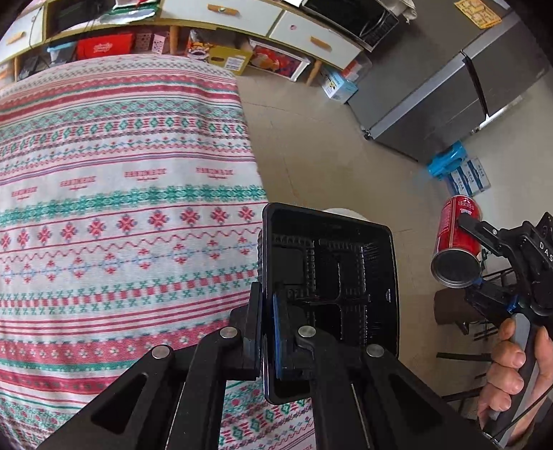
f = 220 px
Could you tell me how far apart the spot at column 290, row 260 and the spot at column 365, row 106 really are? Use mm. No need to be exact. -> 1305 millimetres
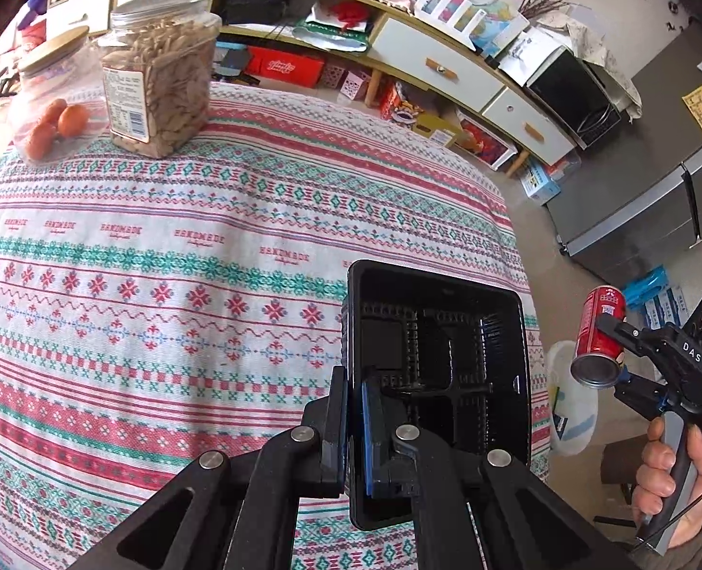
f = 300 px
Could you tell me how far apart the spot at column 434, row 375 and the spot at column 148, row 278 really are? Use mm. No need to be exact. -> 201 millimetres
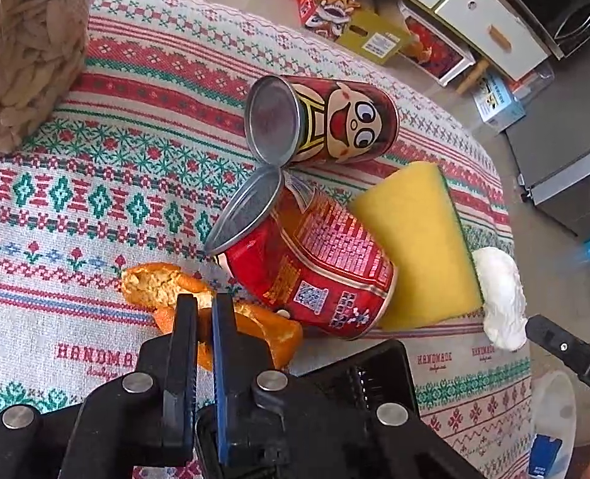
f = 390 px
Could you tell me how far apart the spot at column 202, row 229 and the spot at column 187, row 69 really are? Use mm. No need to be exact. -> 100 millimetres
